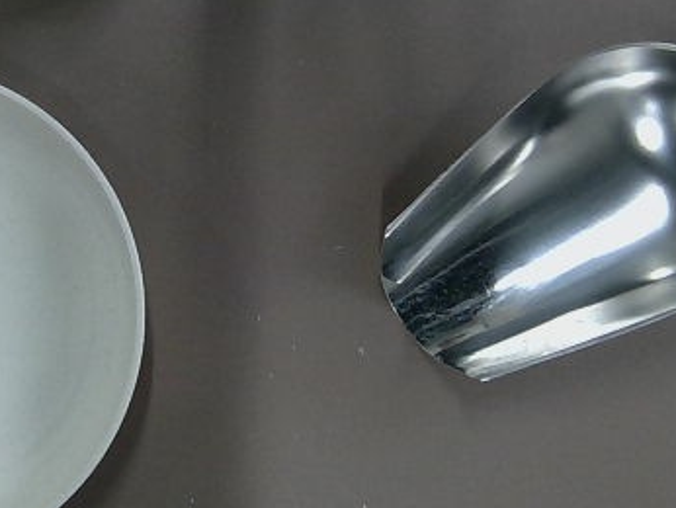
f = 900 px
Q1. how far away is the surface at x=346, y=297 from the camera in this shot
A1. about 36.8 cm

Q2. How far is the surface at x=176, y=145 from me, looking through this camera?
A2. about 37.0 cm

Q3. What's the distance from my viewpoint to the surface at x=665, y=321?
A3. about 36.8 cm

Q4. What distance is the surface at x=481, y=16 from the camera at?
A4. about 37.2 cm

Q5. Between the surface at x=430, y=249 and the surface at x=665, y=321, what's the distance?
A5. about 9.8 cm

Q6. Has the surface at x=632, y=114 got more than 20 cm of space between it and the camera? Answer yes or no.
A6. yes

